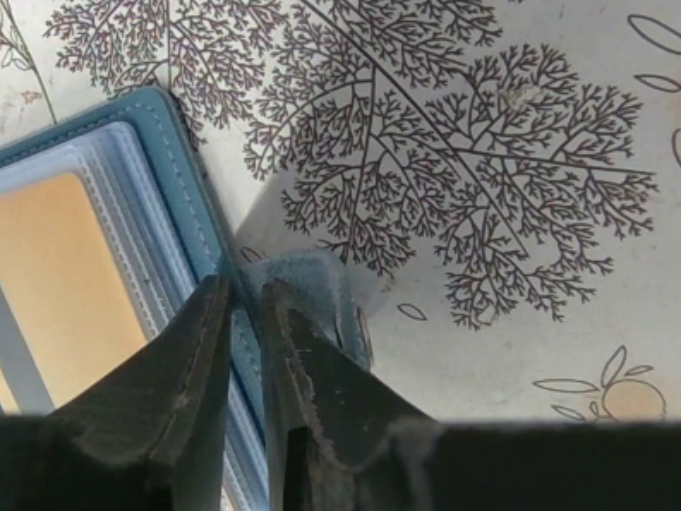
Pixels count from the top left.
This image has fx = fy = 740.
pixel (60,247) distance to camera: 15.0 cm.
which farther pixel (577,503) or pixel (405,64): Pixel (405,64).
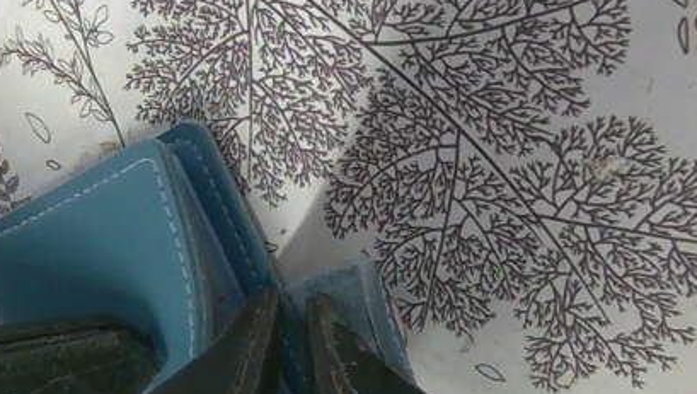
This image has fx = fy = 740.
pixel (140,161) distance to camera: 14.1 cm.
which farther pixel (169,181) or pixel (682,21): Pixel (169,181).
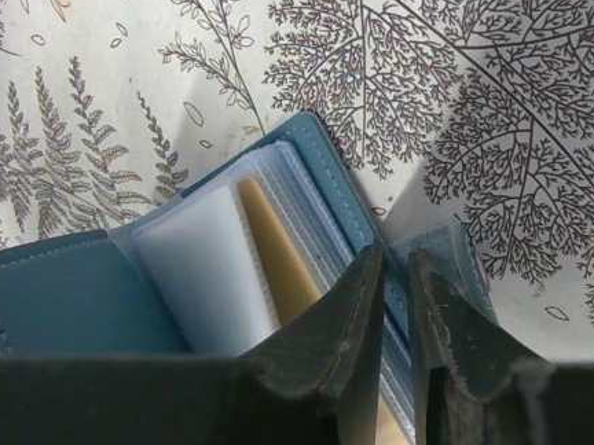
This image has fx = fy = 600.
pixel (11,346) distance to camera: 15.4 cm.
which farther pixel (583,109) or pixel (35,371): Pixel (583,109).
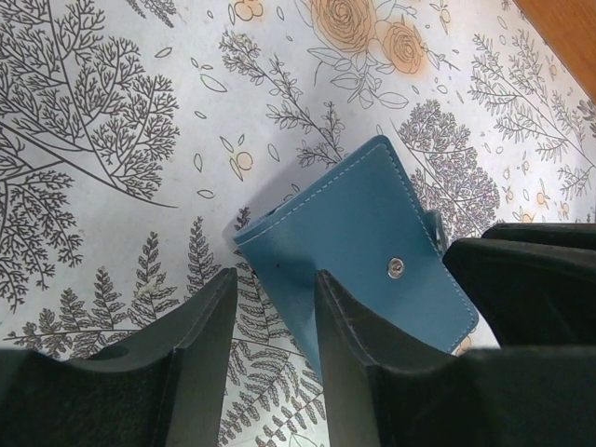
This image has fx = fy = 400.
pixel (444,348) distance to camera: 18.5 cm.
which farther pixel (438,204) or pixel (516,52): Pixel (516,52).
